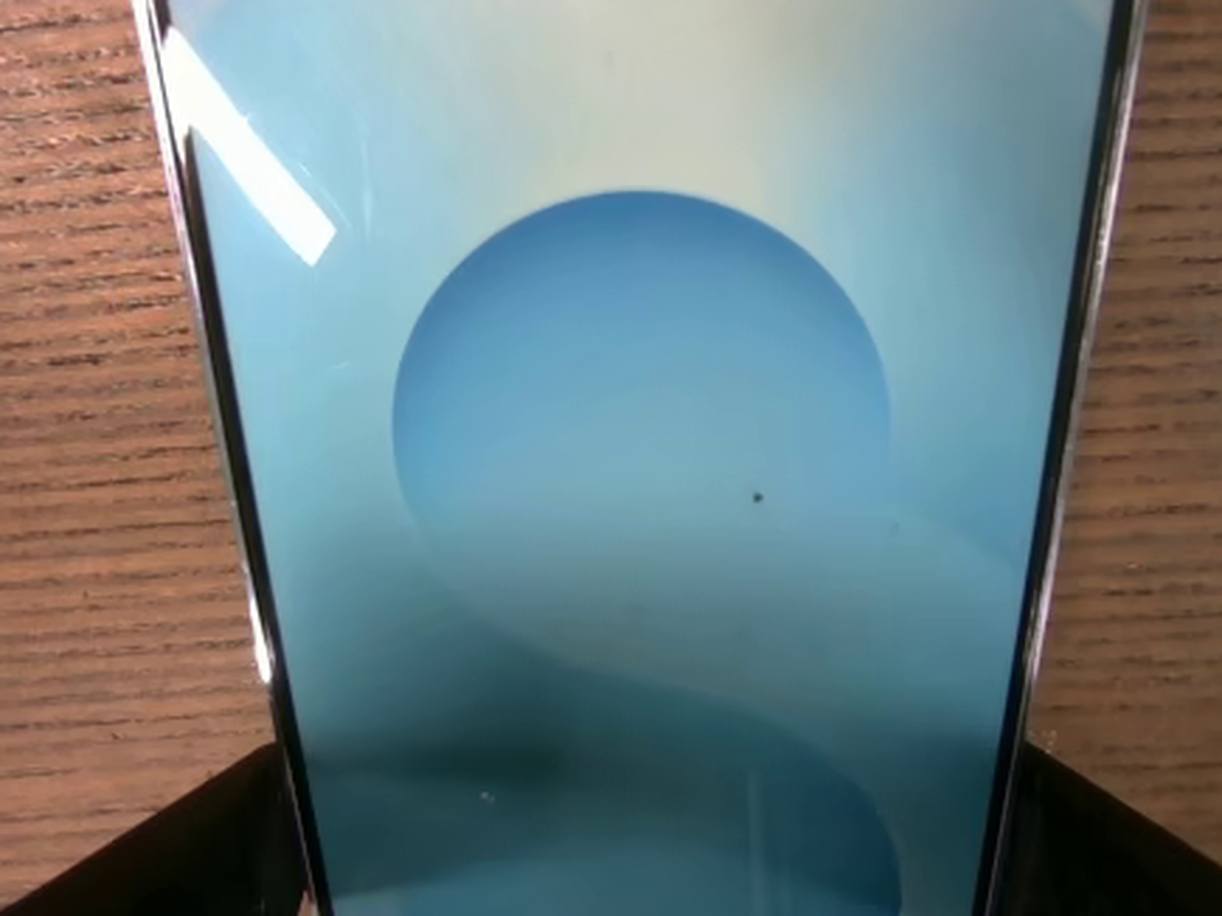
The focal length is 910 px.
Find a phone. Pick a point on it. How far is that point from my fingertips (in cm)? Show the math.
Where the fingertips would meet: pixel (644, 791), depth ≈ 9.5 cm
Phone: pixel (641, 223), depth ≈ 7.0 cm
Forward = object depth - fingertip depth = 7.0 - 9.5 = -2.5 cm
Right of the fingertips ≈ 0.0 cm
Down from the fingertips ≈ -5.2 cm
Distance = √(forward² + right² + down²) = √((-2.5)² + 0.0² + (-5.2)²) = 5.8 cm
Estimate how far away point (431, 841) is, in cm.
8.8
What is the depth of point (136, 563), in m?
0.087
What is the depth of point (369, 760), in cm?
8.5
